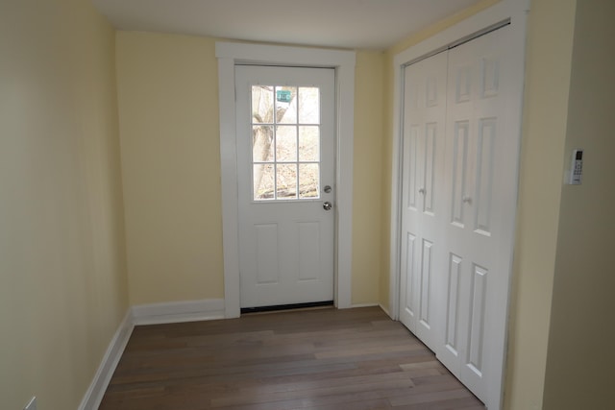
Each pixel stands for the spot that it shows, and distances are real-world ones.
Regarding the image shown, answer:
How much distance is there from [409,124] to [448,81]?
1.82 ft

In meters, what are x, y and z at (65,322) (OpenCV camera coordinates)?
(-1.10, 0.53, 1.90)

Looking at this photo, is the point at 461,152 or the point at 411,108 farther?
the point at 411,108

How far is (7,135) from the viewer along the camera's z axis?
1.40 metres

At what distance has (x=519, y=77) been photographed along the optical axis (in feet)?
6.41

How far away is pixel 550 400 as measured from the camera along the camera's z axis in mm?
1876

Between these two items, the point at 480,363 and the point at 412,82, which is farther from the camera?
the point at 412,82

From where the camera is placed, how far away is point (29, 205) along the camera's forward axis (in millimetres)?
1556

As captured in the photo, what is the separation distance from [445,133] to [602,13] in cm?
105

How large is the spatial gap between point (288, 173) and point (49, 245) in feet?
6.64

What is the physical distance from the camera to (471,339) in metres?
2.43

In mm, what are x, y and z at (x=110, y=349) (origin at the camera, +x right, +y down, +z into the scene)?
(-1243, 913, 2615)

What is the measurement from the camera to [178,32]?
119 inches

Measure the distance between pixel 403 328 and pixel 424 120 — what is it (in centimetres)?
160

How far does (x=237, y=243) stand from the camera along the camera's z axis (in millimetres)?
3414

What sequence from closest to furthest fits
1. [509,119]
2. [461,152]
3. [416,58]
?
[509,119]
[461,152]
[416,58]

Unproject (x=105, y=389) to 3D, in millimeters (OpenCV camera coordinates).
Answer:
(-1177, 1074, 2418)

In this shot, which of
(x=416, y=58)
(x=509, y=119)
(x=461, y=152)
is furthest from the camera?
(x=416, y=58)

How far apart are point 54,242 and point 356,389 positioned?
70.4 inches

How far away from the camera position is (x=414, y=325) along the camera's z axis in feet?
10.3

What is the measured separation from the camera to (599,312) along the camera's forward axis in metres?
1.86

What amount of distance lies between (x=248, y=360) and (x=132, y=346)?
2.87 feet
